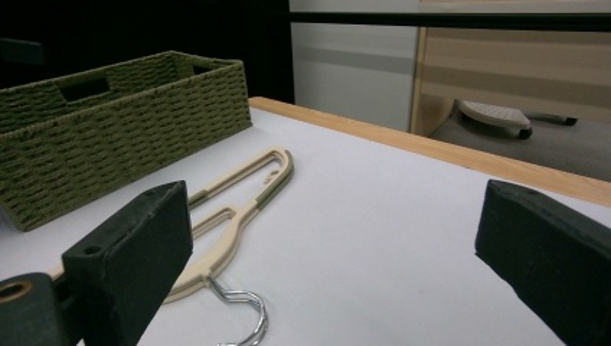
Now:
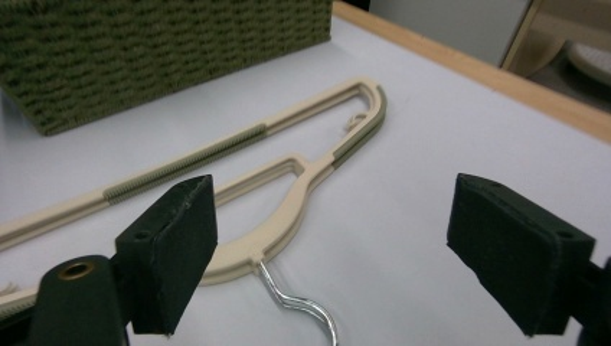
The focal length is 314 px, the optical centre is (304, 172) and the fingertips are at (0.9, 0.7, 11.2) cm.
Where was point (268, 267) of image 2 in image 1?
[216, 280]
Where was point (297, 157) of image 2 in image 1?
[230, 207]
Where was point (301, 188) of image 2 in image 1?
[234, 225]
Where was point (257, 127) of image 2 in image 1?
[200, 192]
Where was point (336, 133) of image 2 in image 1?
[258, 187]
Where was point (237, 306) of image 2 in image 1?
[194, 310]
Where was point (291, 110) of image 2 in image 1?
[225, 177]
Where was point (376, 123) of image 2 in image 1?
[286, 174]
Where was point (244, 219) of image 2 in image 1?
[195, 254]
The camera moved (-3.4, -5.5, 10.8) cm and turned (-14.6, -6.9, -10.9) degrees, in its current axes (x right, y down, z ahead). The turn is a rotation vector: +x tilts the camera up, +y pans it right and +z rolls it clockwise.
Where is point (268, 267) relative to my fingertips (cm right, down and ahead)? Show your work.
Same point in image 1: (216, 280)
Lens distortion: small
Corrected for the turn = (216, 280) rotated by (14.6, 6.9, 10.9) degrees = (249, 181)
Disparity in y = 181 - 267 = -86 px
Pixels from centre = 181 - 172 = 9 px
Depth = (focal length × move down - pixels from centre × move ahead) / disparity = (314 × (-5.5) - 9 × 10.8) / (-86) = (-1727 - 97.2) / (-86) = -1824.2 / (-86) = 21.2 cm
Right of the camera = (x - centre x) × depth / focal length = (268 - 304) × 21.2 / 314 = -2.4 cm
Down from the camera = (y - centre y) × depth / focal length = (267 - 172) × 21.2 / 314 = 6.4 cm
From the fingertips = (right, down, depth) - fingertips = (-2.4, 6.4, 21.2) - (0.9, 0.7, 11.2) = (-3.3, 5.7, 10.0) cm
Would the fingertips close on that exact spot? no
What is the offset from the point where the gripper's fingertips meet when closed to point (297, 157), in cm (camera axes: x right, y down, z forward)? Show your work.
Same point in image 1: (230, 207)
Lens distortion: small
Corrected for the turn = (230, 207) rotated by (14.6, 6.9, 10.9) degrees = (271, 116)
Disparity in y = 116 - 157 = -41 px
Pixels from centre = 116 - 172 = -56 px
Depth = (focal length × move down - pixels from centre × move ahead) / disparity = (314 × (-5.5) - (-56) × 10.8) / (-41) = (-1727 - (-604.8)) / (-41) = -1122.2 / (-41) = 27.4 cm
Right of the camera = (x - centre x) × depth / focal length = (297 - 304) × 27.4 / 314 = -0.6 cm
Down from the camera = (y - centre y) × depth / focal length = (157 - 172) × 27.4 / 314 = -1.3 cm
From the fingertips = (right, down, depth) - fingertips = (-0.6, -1.3, 27.4) - (0.9, 0.7, 11.2) = (-1.5, -2.0, 16.2) cm
Would the fingertips close on that exact spot? no
